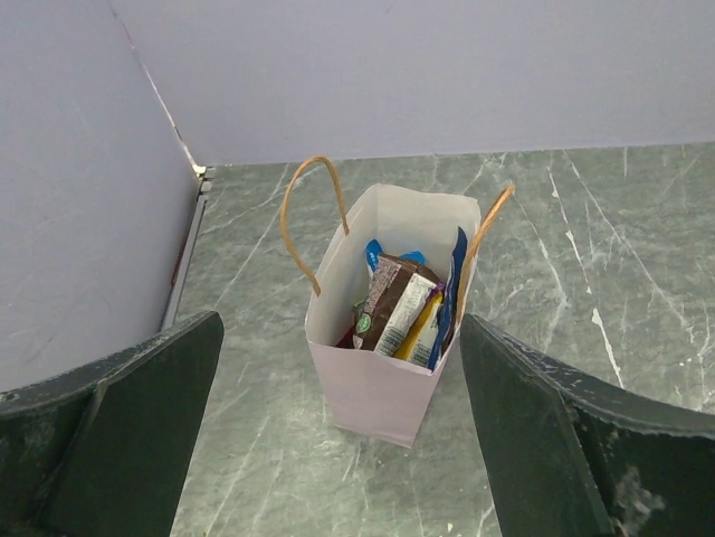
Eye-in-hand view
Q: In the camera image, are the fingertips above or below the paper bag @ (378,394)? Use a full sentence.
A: The fingertips appear above the paper bag @ (378,394) in the camera image.
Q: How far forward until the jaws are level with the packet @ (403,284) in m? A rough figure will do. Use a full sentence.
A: The packet @ (403,284) lies ahead of the gripper tips, along the gripper axis, by 0.14 m.
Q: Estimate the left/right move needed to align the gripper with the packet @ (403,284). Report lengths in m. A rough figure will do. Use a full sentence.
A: Lining my fingers up with the packet @ (403,284) takes a sideways move of 0.04 m right.
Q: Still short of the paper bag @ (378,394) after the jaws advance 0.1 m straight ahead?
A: No
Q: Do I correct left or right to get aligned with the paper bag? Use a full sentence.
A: Measured against the claw, the paper bag lies right.
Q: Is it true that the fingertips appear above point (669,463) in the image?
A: Yes.
